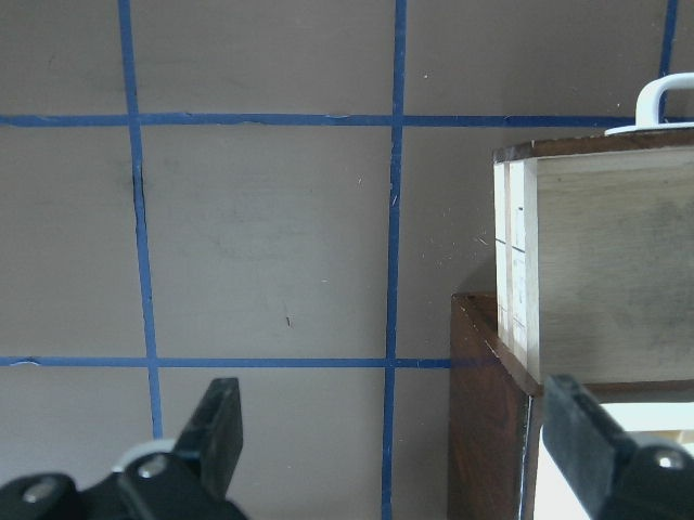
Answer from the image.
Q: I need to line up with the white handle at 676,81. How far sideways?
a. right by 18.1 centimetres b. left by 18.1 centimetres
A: a
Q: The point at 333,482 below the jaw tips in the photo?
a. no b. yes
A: b
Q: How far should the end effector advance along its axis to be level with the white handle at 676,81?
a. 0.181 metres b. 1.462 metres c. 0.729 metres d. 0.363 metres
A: a
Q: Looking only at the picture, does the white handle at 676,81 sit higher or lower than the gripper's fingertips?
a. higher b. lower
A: a
